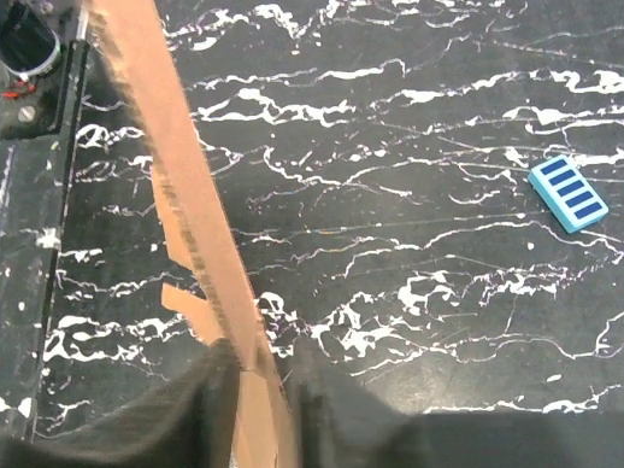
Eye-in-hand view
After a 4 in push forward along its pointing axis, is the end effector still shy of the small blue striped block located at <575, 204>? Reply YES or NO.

YES

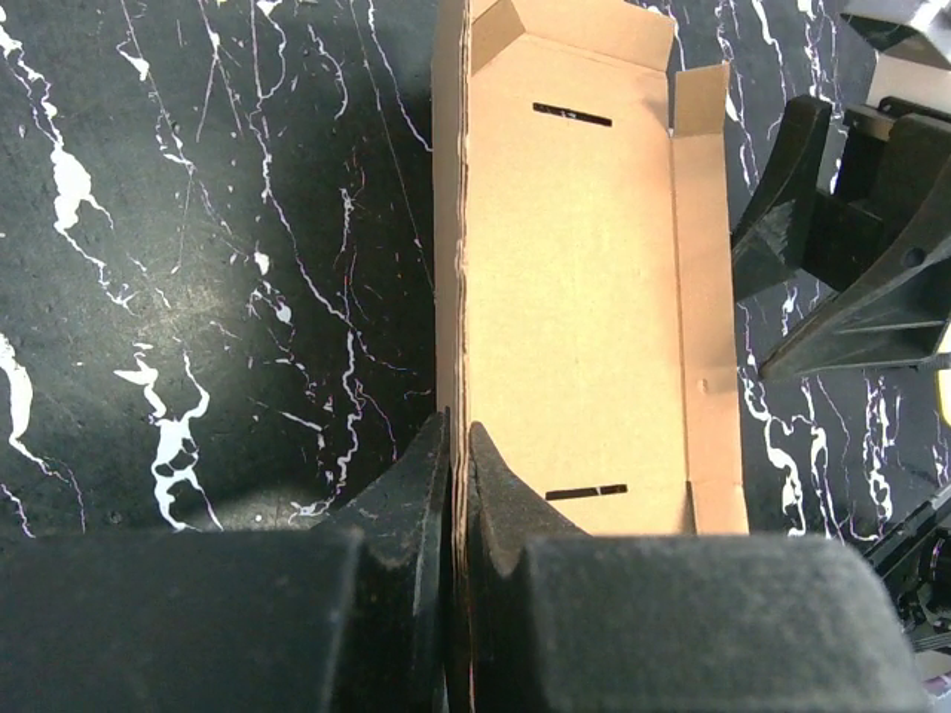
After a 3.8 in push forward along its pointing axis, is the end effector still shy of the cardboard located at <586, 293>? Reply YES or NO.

YES

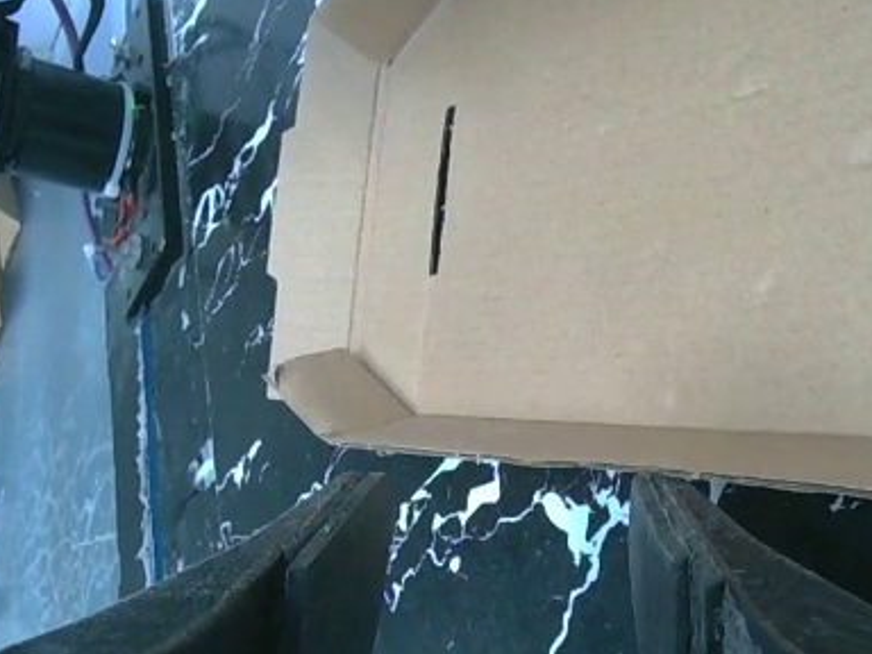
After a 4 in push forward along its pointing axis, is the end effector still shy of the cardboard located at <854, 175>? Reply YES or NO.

NO

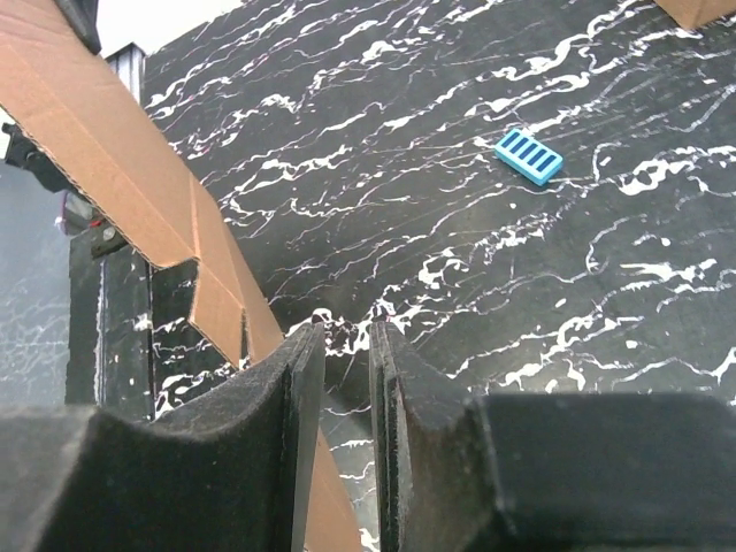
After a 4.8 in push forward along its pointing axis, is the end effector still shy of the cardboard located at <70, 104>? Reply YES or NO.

NO

